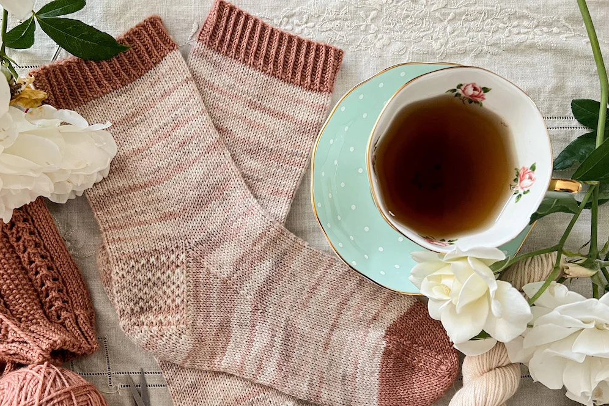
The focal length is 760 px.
At its longest, the dusty rose ribbed cuff @ (107, 73) measures roughly 8.4 cm.
The estimated width of the mint polka dot saucer @ (353, 184) is 13.3 cm.
Measured in 3D, the distance from the light pink sock @ (216, 395) to the dusty rose ribbed cuff @ (107, 73) is 21.2 cm.
The teacup @ (516, 131) measures 10.1 cm across.
From the lens, the mint polka dot saucer @ (353, 184) is about 45.8 cm away.
